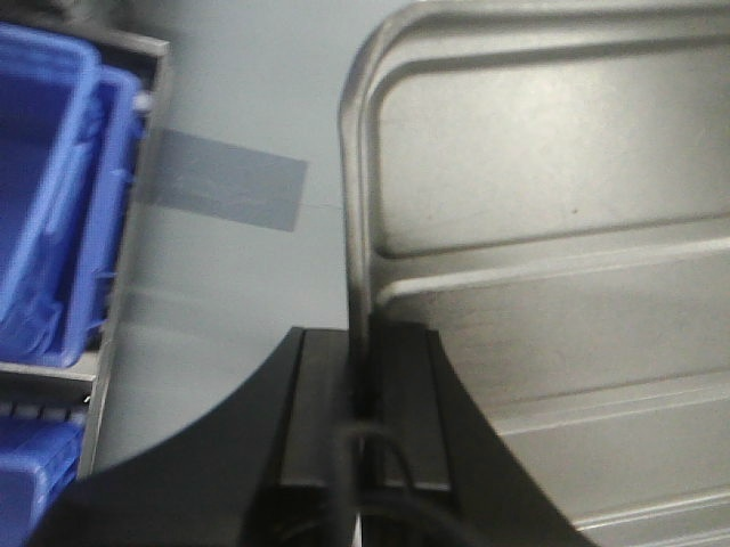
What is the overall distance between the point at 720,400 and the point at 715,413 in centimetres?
1.4

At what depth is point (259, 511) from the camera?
0.209ft

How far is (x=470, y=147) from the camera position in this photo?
130mm

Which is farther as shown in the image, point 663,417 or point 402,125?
point 663,417

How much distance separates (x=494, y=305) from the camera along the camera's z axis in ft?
0.455

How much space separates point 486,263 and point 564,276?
2.2cm

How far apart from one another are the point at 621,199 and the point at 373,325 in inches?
2.85

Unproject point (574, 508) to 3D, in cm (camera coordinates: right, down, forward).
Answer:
(7.2, 8.4, 18.2)

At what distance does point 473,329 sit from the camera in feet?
0.458

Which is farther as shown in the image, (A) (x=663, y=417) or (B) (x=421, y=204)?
(A) (x=663, y=417)

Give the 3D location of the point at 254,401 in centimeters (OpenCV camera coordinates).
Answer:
(-1.4, 2.3, 8.4)

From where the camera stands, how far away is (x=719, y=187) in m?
0.141

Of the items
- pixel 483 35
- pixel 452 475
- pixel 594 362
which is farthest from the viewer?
pixel 594 362

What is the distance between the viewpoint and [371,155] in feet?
0.404

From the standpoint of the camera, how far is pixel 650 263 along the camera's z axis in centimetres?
14.4

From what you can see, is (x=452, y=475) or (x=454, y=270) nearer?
(x=452, y=475)

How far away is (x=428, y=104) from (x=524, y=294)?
0.053 m

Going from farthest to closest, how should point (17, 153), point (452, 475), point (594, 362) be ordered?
point (17, 153), point (594, 362), point (452, 475)

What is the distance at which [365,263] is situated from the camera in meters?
0.114

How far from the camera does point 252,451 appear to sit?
0.070 meters

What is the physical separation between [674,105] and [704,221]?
0.031m

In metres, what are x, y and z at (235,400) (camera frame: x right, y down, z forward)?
(-0.017, 0.023, 0.084)

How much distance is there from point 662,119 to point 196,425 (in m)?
0.127
